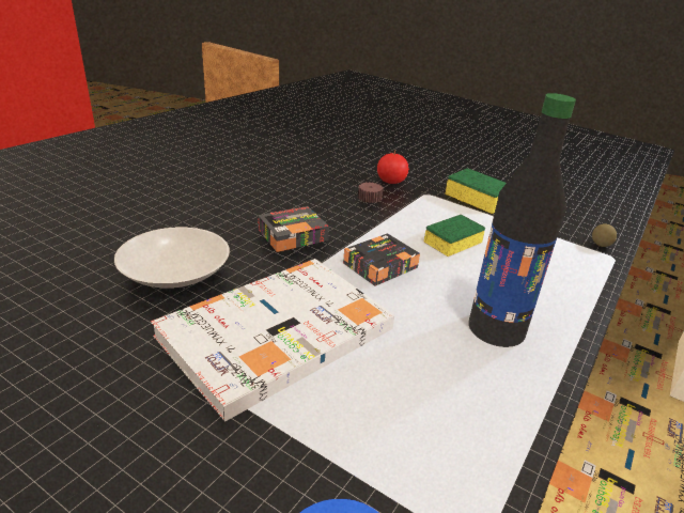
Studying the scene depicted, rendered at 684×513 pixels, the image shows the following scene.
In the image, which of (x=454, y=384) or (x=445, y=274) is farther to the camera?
(x=445, y=274)

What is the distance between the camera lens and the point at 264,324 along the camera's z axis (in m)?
0.62

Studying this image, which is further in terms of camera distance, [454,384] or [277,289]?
[277,289]

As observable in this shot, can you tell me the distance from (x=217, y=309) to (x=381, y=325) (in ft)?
0.65

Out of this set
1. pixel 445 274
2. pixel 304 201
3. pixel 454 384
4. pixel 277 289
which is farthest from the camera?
pixel 304 201

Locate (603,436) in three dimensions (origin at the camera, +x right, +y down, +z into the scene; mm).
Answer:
(849, 586, 1637)

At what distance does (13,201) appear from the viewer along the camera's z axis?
34.85 inches

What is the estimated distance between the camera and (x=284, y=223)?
821mm

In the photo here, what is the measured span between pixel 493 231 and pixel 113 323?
0.46 meters

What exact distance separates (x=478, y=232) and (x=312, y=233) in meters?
0.27

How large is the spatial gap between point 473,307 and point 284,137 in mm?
742

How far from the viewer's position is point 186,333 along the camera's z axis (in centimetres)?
59.9

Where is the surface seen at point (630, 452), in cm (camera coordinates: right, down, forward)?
(91.1, 62.1, 158.7)

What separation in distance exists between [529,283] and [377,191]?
43.0cm

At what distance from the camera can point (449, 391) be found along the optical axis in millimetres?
572

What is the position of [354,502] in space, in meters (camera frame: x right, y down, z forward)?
(0.011, 0.213, 0.452)

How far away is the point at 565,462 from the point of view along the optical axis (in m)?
1.55

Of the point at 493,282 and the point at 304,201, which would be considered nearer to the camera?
the point at 493,282

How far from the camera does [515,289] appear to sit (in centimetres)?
59.5

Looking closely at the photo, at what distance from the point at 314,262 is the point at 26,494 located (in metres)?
0.41

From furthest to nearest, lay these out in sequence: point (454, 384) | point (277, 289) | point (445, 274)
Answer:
point (445, 274), point (277, 289), point (454, 384)

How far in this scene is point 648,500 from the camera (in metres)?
1.45

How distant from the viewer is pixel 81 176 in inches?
38.61
